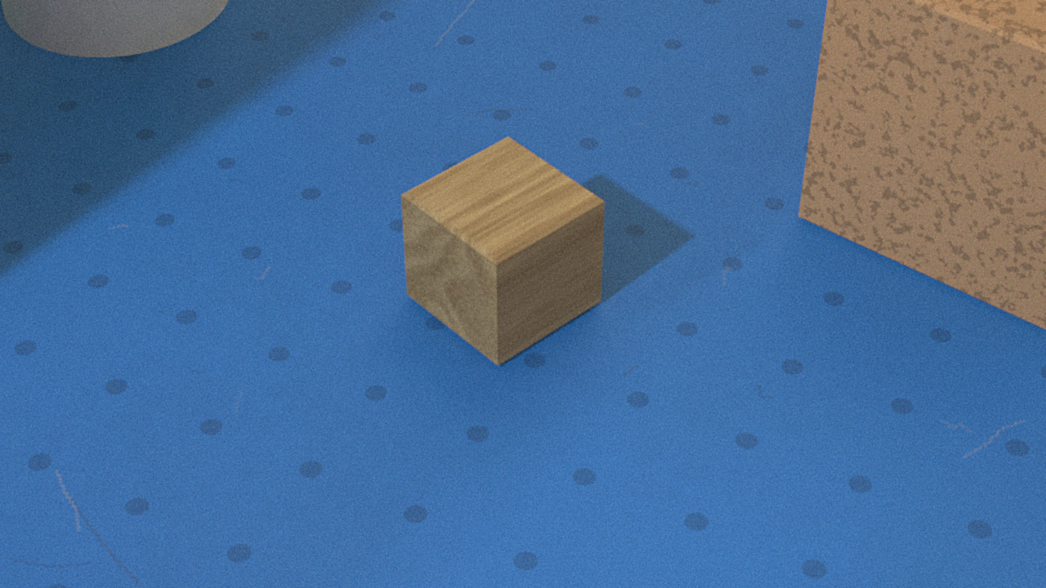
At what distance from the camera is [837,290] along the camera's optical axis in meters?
0.333

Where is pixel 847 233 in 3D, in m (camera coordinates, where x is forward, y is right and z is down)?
(0.342, 0.063, -0.012)

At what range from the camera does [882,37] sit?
31.1 centimetres

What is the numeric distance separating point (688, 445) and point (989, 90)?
3.14 inches

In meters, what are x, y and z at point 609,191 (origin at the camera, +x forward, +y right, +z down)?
(0.355, 0.017, -0.021)

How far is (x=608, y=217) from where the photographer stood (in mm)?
349

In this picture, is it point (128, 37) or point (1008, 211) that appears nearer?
point (1008, 211)

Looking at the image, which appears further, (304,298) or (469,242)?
(304,298)

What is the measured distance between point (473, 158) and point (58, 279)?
0.274 feet

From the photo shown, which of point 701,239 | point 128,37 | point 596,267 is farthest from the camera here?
point 128,37

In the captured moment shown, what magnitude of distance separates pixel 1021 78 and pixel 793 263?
60 mm

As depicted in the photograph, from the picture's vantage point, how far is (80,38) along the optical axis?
1.269 feet

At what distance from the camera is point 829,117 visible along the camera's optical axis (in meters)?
0.329

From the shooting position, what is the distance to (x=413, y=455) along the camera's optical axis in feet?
0.989

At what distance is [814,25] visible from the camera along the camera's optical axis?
0.399 m

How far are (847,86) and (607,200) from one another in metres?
0.056

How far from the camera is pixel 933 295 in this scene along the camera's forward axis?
0.332 meters
